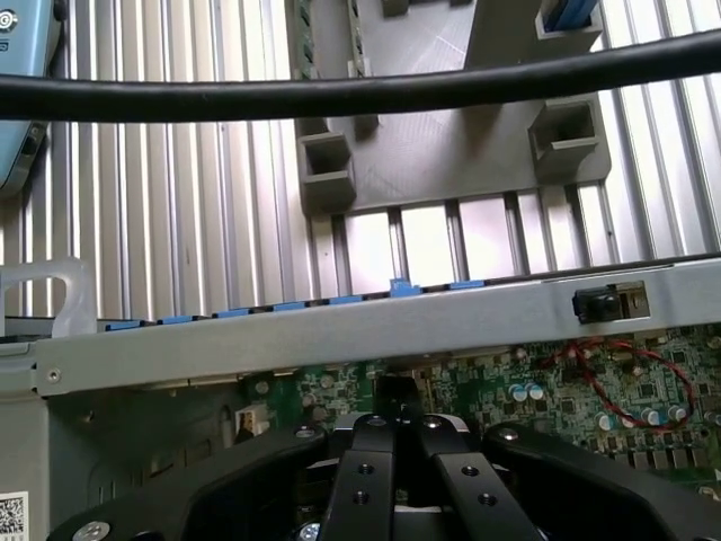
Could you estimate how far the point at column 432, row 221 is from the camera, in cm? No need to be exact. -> 30
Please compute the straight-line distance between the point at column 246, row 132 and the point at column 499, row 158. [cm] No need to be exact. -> 18
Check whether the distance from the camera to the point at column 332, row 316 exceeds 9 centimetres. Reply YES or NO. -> YES
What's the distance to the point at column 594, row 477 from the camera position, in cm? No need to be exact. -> 9
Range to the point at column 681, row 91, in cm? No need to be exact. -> 30
